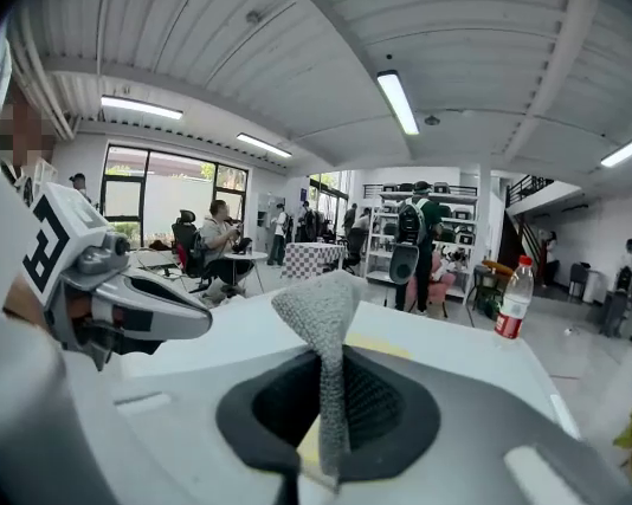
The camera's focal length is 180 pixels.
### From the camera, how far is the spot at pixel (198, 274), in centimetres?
217.3

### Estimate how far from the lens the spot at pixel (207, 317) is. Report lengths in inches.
6.0

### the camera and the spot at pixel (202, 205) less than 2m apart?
No

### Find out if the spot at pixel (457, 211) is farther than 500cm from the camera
No

